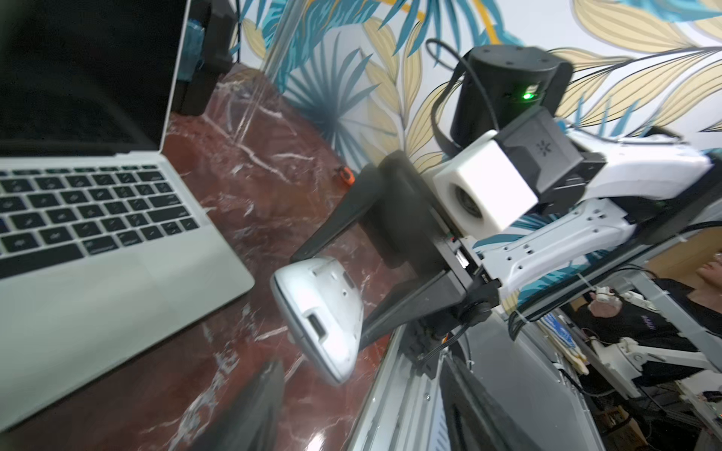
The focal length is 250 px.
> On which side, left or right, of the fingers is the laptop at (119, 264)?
Going by the photo, left.
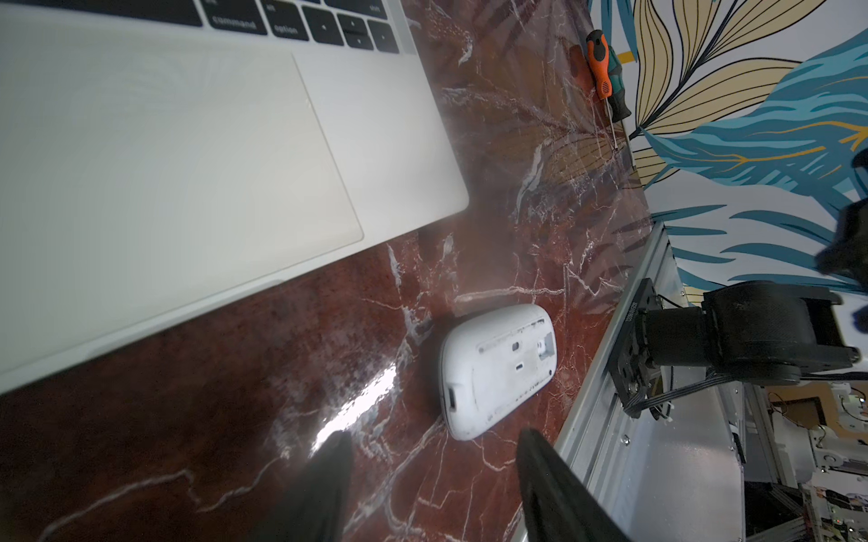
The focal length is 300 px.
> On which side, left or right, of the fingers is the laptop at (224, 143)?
Going by the photo, left.
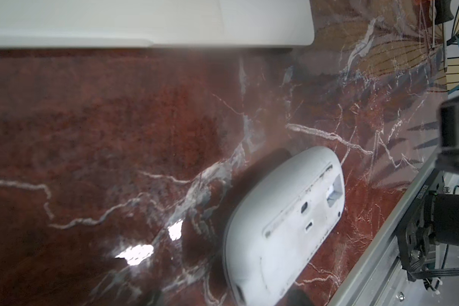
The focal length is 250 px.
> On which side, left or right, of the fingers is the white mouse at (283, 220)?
Going by the photo, right.
